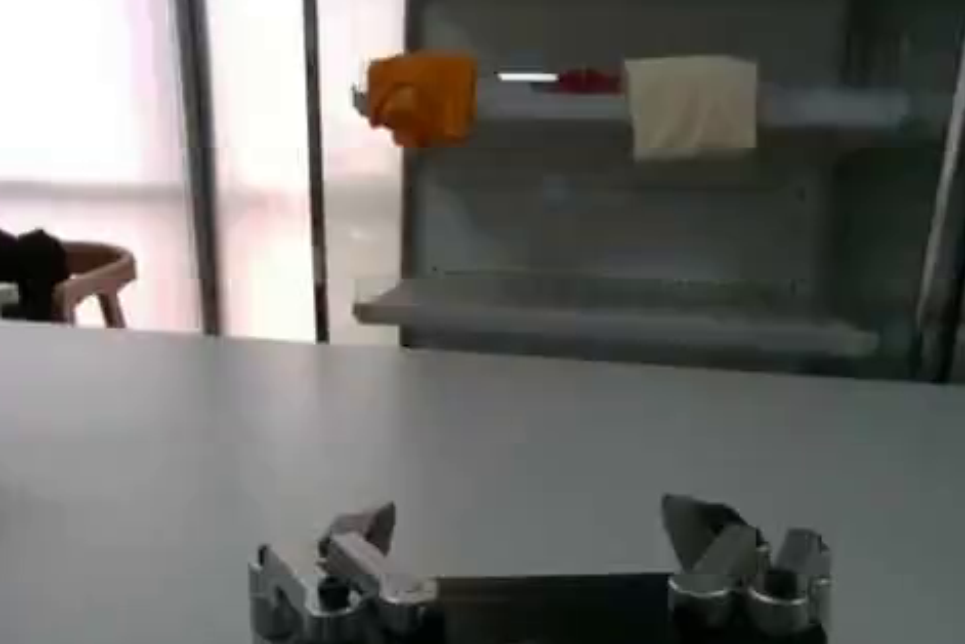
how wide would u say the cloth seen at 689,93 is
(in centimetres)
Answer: Approximately 19.3 centimetres.
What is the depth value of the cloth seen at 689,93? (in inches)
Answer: Approximately 41.9 inches.
